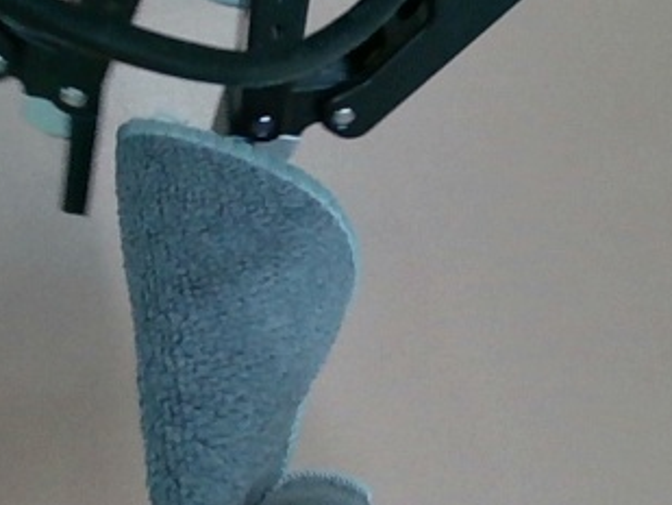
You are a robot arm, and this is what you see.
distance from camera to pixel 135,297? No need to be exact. About 0.15 meters.
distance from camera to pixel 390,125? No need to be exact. About 0.58 meters.
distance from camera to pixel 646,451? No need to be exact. About 0.54 meters.
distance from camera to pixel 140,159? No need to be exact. About 0.16 meters.
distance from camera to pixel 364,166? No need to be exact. About 0.57 meters.
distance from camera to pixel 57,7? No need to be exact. About 0.13 meters.
